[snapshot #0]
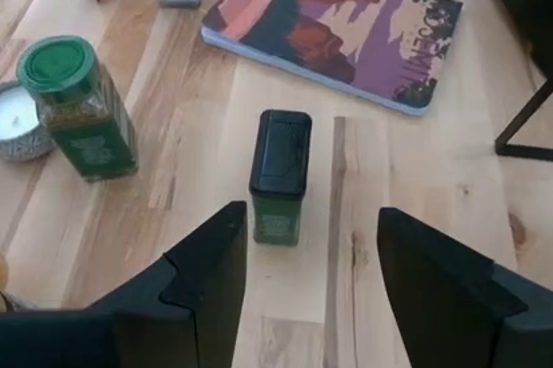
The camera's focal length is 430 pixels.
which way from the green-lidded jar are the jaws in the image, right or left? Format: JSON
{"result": "right"}
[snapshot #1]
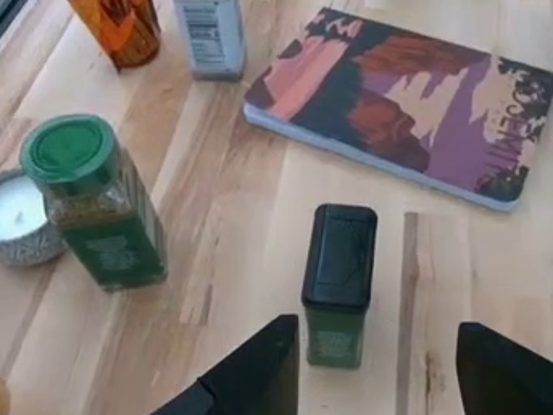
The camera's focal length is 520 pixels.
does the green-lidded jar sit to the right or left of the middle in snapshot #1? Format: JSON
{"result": "left"}
